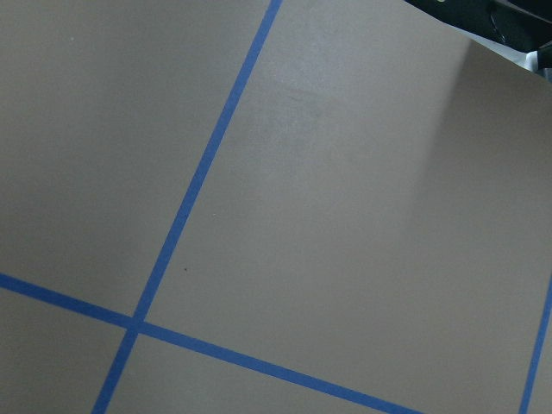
What distance is the spot at pixel [195, 167] from the camera at? [centimeters] Leave out the unit.
35.9
how far the spot at pixel [510, 258] from the spot at pixel [195, 167]
[centimeters] Leave out the unit.
34.6
Where along the depth axis is the spot at pixel [27, 220], counting from the camera? [centimeters] Leave out the unit.
32.2
What depth does the camera see the spot at pixel [511, 125] at? [centimeters] Leave out the unit.
45.0
Say how far the spot at pixel [511, 125] is from the spot at pixel [435, 305]. [centimeters] Leave out the unit.
22.4
Tell me how far into the scene the spot at pixel [510, 258] sits, measured from the camera. [centimeters] Leave out the unit.
43.1
Is the spot at pixel [114, 99] farther from the camera than the spot at pixel [435, 305]?
No.
